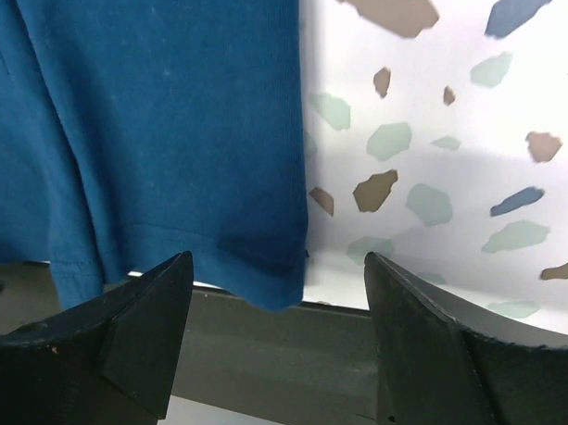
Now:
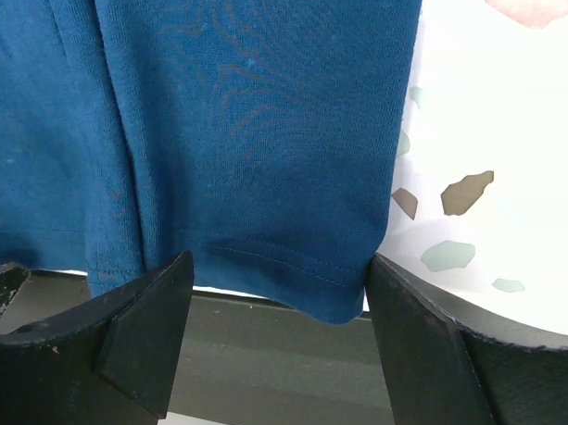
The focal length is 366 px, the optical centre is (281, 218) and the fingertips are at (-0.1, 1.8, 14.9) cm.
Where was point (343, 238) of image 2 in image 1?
[272, 231]
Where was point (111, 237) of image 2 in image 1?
[65, 232]
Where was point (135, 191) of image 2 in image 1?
[83, 191]
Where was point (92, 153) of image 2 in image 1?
[43, 158]
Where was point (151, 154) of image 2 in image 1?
[93, 158]
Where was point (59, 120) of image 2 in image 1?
[21, 129]
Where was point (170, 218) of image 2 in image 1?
[120, 214]
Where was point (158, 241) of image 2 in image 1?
[109, 235]
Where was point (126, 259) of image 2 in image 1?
[81, 252]
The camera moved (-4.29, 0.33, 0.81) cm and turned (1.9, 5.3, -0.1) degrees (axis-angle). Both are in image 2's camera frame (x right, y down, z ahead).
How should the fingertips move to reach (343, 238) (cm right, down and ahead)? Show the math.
Same point in image 1: (272, 231)
Lens distortion: small
Corrected for the turn = (272, 231) rotated by (-1.9, -5.3, 0.1) degrees = (238, 243)
Parallax in x = 238 − 343 = -105 px
Pixels from centre = 238 − 281 = -43 px
Depth = (focal length × move right − pixels from centre × move ahead) / parallax = (366 × (-4.29) − (-43) × 0.81) / (-105) = (-1570.14 − (-34.83)) / (-105) = -1535.31 / (-105) = 14.6 cm
Right of the camera = (x − centre x) × depth / focal length = (343 − 281) × 14.6 / 366 = 2.5 cm
Down from the camera = (y − centre y) × depth / focal length = (238 − 218) × 14.6 / 366 = 0.8 cm
Offset = (right, down, depth) − fingertips = (2.5, 0.8, 14.6) − (-0.1, 1.8, 14.9) = (2.6, -1.0, -0.3) cm
Between the fingers? maybe
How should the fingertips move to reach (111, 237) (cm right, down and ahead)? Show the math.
Same point in image 1: (65, 232)
Lens distortion: small
Corrected for the turn = (65, 232) rotated by (-1.9, -5.3, 0.1) degrees = (16, 245)
Parallax in x = 16 − 111 = -95 px
Pixels from centre = 16 − 281 = -265 px
Depth = (focal length × move right − pixels from centre × move ahead) / parallax = (366 × (-4.29) − (-265) × 0.81) / (-95) = (-1570.14 − (-214.65)) / (-95) = -1355.49 / (-95) = 14.3 cm
Right of the camera = (x − centre x) × depth / focal length = (111 − 281) × 14.3 / 366 = -6.6 cm
Down from the camera = (y − centre y) × depth / focal length = (237 − 218) × 14.3 / 366 = 0.7 cm
Offset = (right, down, depth) − fingertips = (-6.6, 0.7, 14.3) − (-0.1, 1.8, 14.9) = (-6.5, -1.1, -0.6) cm
Between the fingers? no
